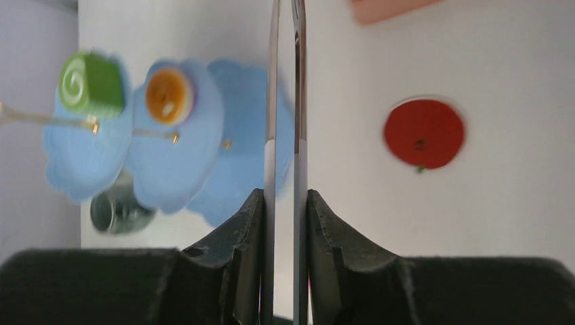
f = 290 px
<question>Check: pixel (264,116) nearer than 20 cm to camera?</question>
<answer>No.</answer>
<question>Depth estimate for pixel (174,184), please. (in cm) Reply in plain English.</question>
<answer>The estimated depth of pixel (174,184) from the camera is 37.9 cm.</answer>
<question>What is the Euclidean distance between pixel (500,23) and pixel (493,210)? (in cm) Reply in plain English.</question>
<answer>Pixel (493,210) lies at a distance from pixel (500,23) of about 18.6 cm.</answer>
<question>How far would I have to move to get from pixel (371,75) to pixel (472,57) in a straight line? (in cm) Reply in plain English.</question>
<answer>Straight-line distance, pixel (371,75) to pixel (472,57): 10.6 cm.</answer>
